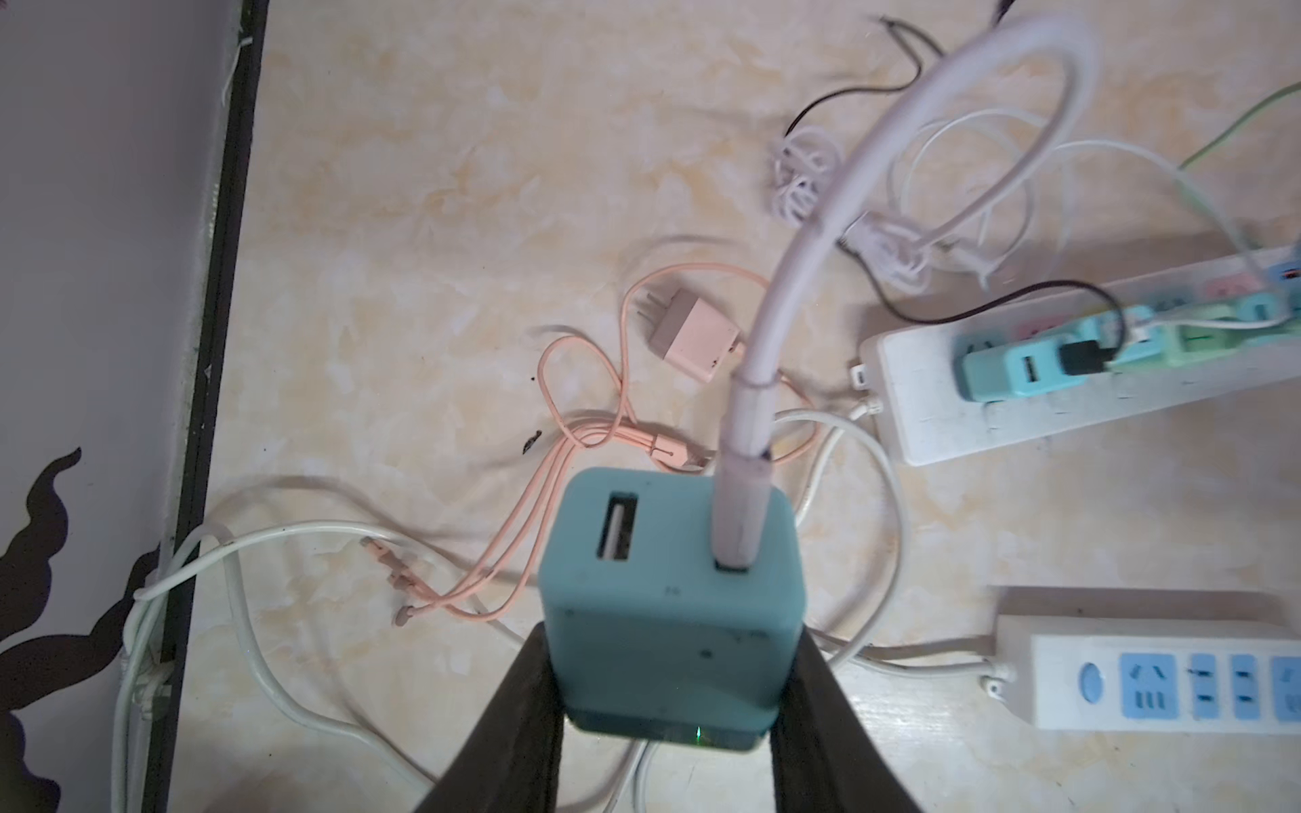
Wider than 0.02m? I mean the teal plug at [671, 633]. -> Yep.
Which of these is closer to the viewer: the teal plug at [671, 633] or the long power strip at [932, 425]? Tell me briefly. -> The teal plug is the nearer one.
